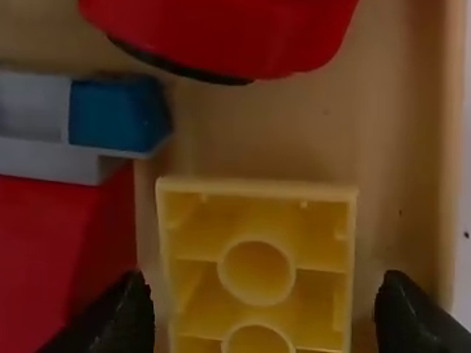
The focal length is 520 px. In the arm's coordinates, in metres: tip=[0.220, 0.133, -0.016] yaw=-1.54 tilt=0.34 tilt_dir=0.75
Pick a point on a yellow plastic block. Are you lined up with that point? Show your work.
Yellow plastic block: pixel (259, 312)
Where the gripper would land: (260, 302)
Error right in the picture ≈ 0.001 m
Error up in the picture ≈ 0.001 m
Picture right, in the arm's axes = (cos(yaw), sin(yaw)) = (cos(-1.54), sin(-1.54)) = (0.031, -1.000)
Picture up, in the arm's axes = (-sin(yaw), cos(yaw)) = (1.000, 0.031)
Move = error right × picture right + error up × picture up = 0.001 × (0.031, -1.000) + 0.001 × (1.000, 0.031) = (0.001, -0.001) m
Target = tip + move = (0.220, 0.133) + (0.001, -0.001) = (0.221, 0.132) m
Length of the move = √(0.001² + (-0.001)²) = 0.001 m
Lined up (within 0.02 m)? 0.001 < 0.02, so yes
